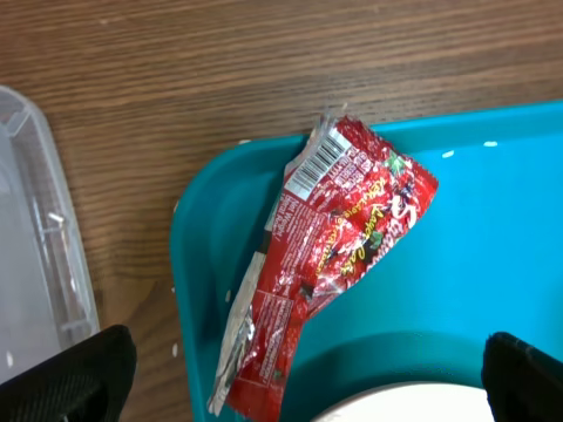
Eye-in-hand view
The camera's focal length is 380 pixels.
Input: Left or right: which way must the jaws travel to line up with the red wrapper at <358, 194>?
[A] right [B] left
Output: A
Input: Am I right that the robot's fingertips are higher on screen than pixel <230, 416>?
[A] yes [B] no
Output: A
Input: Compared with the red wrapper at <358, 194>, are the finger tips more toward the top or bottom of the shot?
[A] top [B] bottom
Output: B
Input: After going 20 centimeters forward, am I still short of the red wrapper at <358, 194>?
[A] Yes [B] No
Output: B
